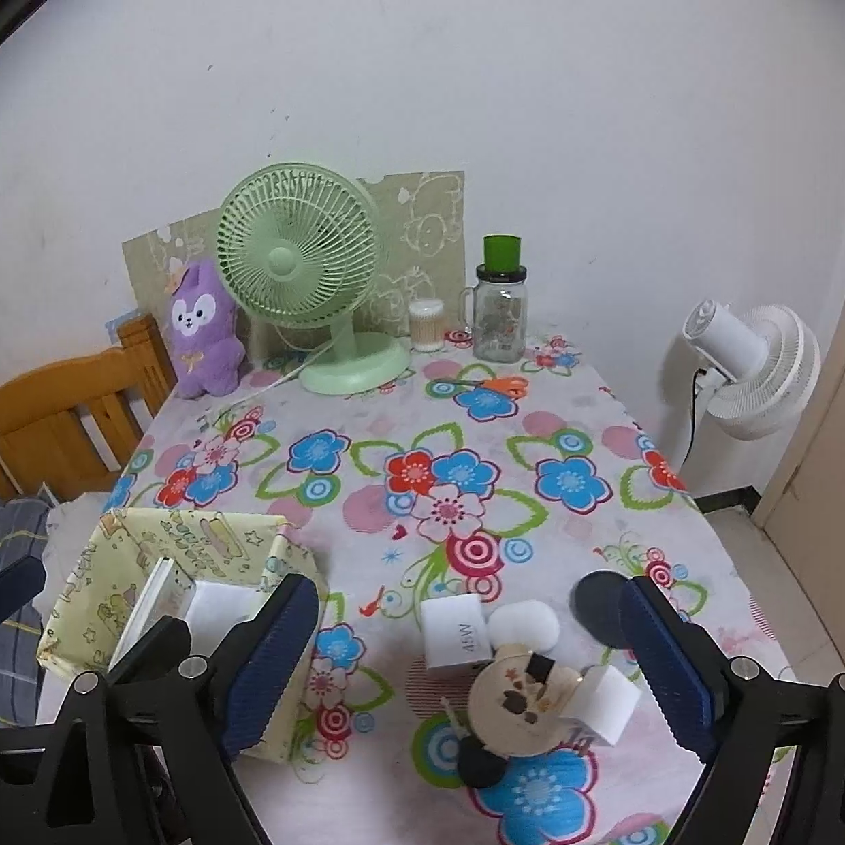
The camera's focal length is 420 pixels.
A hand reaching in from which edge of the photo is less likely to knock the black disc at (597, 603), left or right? Left.
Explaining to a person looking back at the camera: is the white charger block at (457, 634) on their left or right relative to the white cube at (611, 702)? Right.
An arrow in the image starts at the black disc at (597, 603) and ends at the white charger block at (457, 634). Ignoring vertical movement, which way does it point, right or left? Left.
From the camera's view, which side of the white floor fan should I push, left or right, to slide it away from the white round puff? Left.
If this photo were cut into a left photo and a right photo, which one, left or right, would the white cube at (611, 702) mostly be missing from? Left.
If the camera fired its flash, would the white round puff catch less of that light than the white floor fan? No.
